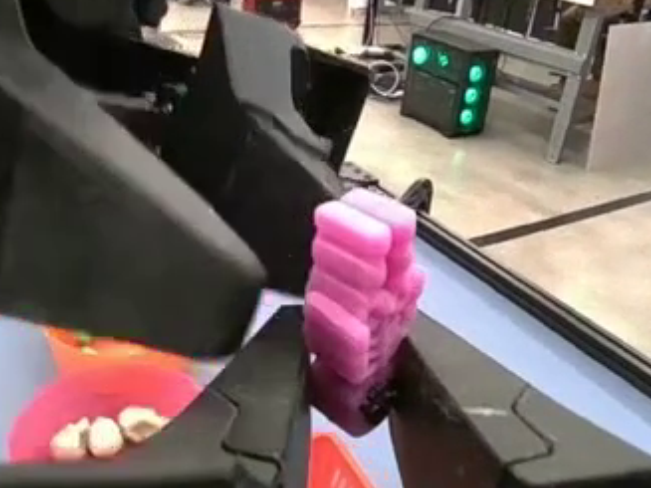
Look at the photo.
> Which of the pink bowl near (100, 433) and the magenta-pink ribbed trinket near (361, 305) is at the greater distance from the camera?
pink bowl
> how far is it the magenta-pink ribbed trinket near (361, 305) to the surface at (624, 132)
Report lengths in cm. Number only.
361.6
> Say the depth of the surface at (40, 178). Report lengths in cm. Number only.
8.9
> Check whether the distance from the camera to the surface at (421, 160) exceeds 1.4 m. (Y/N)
Y
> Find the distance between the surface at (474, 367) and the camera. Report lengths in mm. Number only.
80
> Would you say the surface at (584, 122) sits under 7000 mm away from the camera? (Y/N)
Y
